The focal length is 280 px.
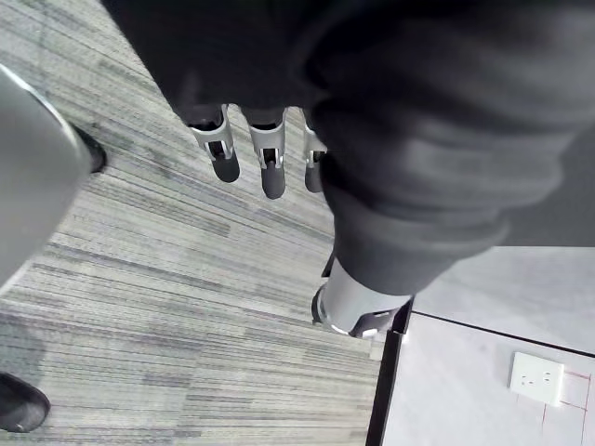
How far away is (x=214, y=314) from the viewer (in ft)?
2.019

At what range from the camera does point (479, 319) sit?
0.688 meters

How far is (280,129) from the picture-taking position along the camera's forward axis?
14.4cm

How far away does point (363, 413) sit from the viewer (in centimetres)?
85.3

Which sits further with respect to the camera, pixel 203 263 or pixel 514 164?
pixel 203 263

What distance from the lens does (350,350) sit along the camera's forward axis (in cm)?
82.1

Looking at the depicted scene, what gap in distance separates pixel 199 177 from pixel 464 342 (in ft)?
2.423

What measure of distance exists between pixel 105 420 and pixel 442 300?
2.646ft

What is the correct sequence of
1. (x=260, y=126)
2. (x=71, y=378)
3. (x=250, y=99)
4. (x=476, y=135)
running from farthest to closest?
(x=71, y=378) > (x=260, y=126) > (x=250, y=99) > (x=476, y=135)

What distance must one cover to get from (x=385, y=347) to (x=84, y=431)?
752 mm

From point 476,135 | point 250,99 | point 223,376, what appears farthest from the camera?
point 223,376

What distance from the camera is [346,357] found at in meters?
0.813

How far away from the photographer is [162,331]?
0.561m

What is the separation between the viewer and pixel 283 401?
27.85 inches

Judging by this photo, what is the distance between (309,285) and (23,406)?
57.6cm

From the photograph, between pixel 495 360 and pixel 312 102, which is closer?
pixel 312 102

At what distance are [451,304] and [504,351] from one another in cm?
15.5

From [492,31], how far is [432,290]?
2.843 ft

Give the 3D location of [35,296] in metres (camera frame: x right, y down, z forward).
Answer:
(-0.452, 0.108, 0.461)

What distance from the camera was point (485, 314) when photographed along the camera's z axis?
680 millimetres

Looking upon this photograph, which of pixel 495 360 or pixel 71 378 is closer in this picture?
pixel 71 378

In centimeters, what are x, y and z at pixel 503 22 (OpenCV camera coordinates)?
(2.2, -2.3, 3.1)

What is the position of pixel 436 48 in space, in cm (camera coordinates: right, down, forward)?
(1.6, -2.2, 3.4)
